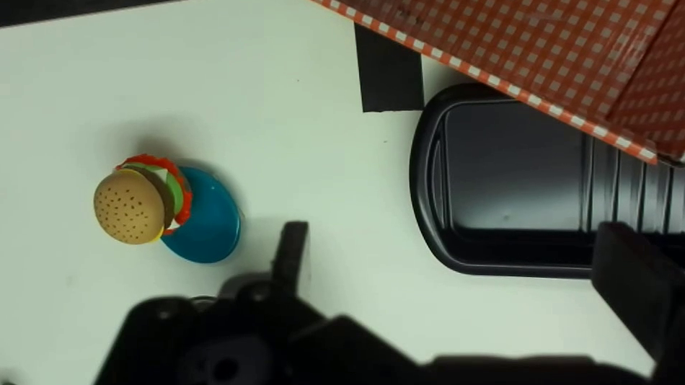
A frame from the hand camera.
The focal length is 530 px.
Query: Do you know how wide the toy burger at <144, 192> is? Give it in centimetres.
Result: 7.8 centimetres
